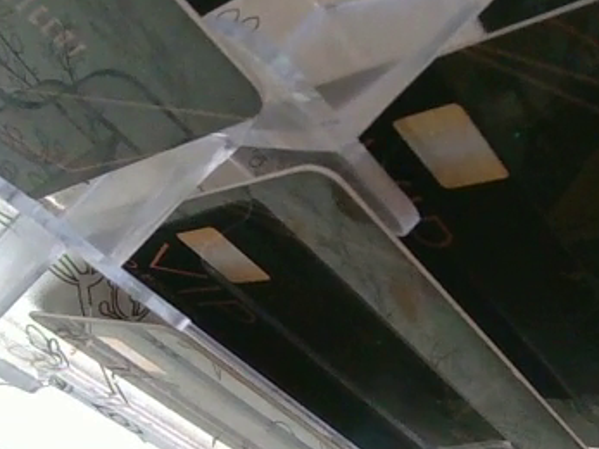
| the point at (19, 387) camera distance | 129 mm |
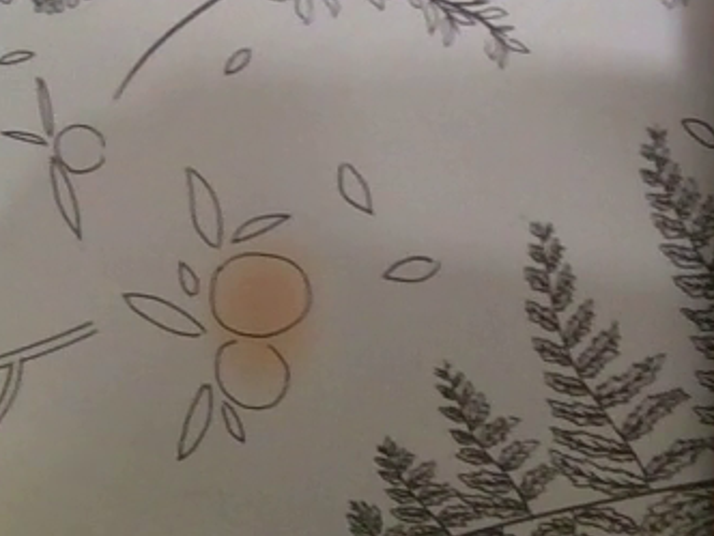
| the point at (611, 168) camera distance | 101 mm |
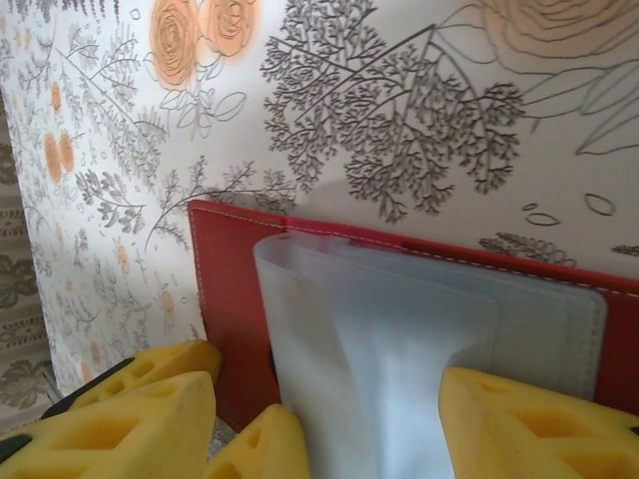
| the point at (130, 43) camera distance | 188 mm |
